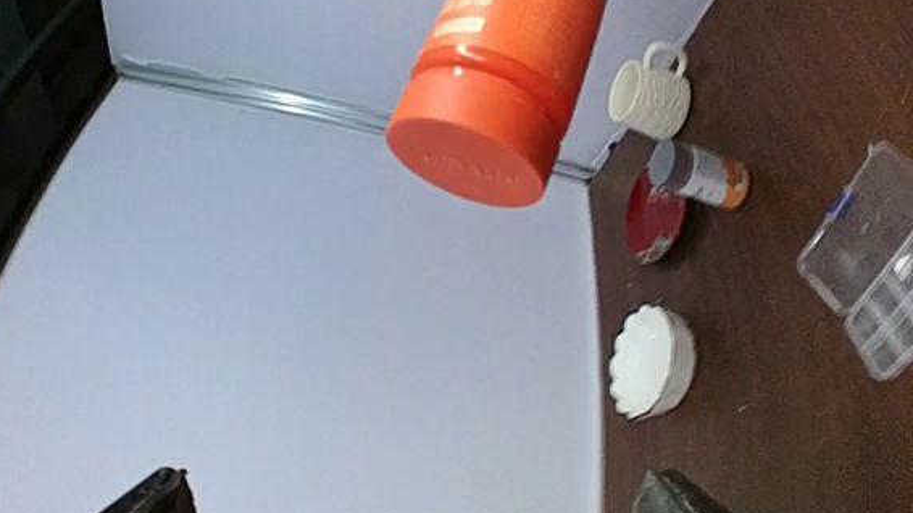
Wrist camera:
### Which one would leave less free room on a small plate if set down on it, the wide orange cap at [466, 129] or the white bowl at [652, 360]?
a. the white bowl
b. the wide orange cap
a. the white bowl

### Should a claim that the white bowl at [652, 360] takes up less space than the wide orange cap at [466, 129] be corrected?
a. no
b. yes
b. yes

